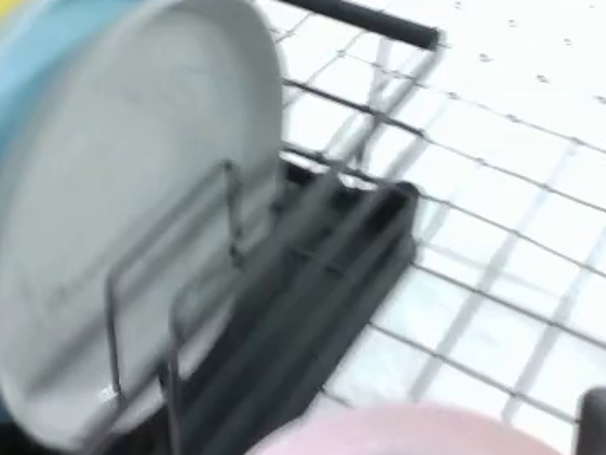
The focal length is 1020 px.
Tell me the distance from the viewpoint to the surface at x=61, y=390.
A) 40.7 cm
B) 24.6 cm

A

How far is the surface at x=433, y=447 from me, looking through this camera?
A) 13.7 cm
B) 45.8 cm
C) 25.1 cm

B

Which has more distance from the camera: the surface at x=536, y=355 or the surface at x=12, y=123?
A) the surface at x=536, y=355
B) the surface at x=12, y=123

A

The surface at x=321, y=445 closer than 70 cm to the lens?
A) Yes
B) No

A

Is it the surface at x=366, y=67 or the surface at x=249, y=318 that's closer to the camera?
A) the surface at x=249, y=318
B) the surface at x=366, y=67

A

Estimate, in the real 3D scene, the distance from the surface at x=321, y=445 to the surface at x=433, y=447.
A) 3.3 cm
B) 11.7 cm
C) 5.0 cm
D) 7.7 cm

C

